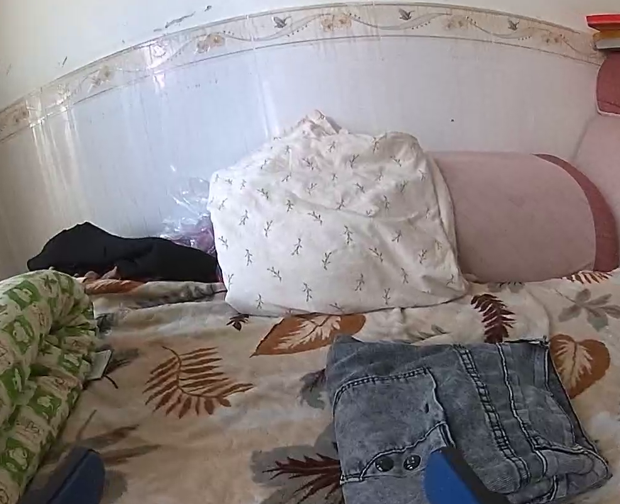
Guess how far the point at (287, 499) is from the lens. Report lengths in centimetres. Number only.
26.9

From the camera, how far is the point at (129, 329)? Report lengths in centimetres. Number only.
56.2

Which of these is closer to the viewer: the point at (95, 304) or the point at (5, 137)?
point at (95, 304)

